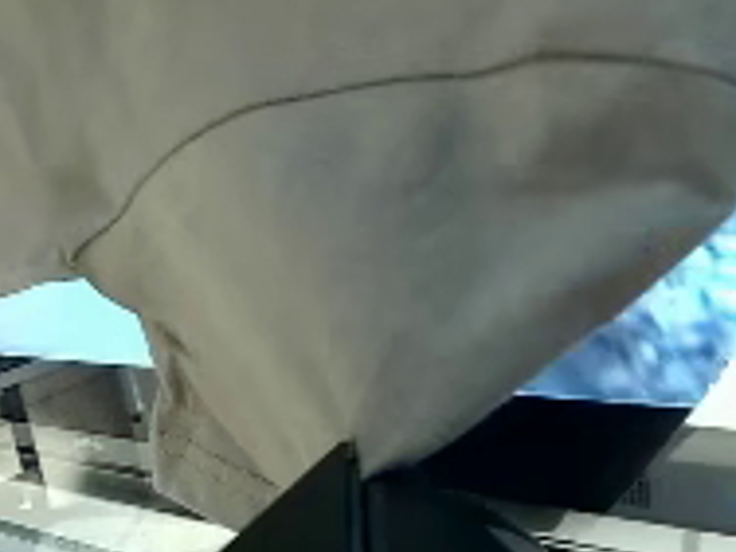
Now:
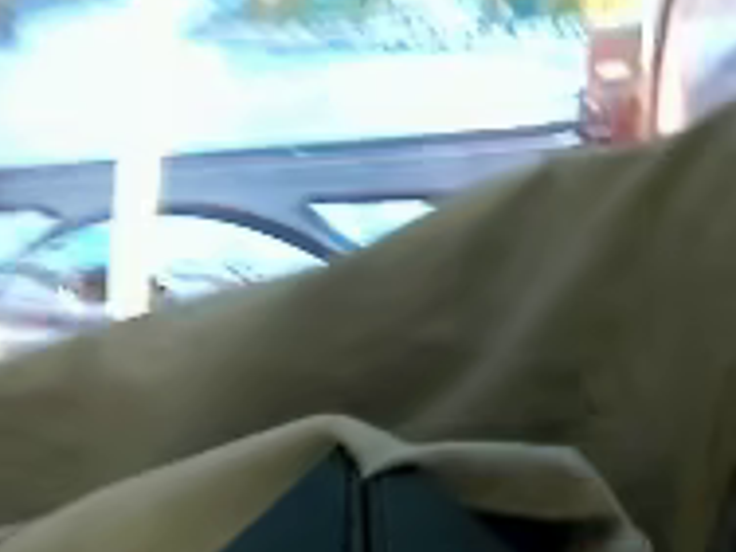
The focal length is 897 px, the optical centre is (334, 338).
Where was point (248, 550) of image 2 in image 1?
on the gripper
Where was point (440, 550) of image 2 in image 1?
on the gripper
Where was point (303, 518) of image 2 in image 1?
on the gripper
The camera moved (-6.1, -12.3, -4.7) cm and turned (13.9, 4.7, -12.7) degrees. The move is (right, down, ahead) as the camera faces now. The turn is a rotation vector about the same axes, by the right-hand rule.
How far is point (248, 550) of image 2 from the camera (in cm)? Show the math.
In image 1: it moves with the camera, so can't triangulate
Estimated depth ≈ 11.7 cm
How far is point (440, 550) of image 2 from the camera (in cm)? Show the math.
In image 1: it moves with the camera, so can't triangulate
Estimated depth ≈ 11.8 cm
